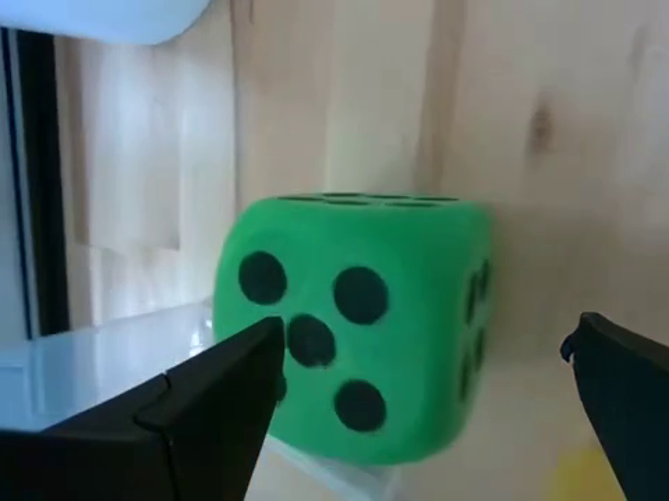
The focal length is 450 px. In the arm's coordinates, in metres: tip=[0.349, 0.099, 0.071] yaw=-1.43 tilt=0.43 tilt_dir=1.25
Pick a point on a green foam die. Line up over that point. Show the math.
Green foam die: pixel (350, 341)
Where the gripper would land: (433, 324)
Error right in the picture ≈ -0.022 m
Error up in the picture ≈ -0.008 m
Picture right, in the arm's axes = (cos(yaw), sin(yaw)) = (cos(-1.43), sin(-1.43)) = (0.140, -0.990)
Picture up, in the arm's axes = (-sin(yaw), cos(yaw)) = (0.990, 0.140)
Move = error right × picture right + error up × picture up = -0.022 × (0.140, -0.990) + (-0.008) × (0.990, 0.140) = (-0.011, 0.021) m
Goal = tip + move = (0.349, 0.099) + (-0.011, 0.021) = (0.338, 0.120) m
Length of the move = √((-0.011)² + 0.021²) = 0.024 m
Already lined up (within 0.02 m)? 0.024 ≥ 0.02, so no
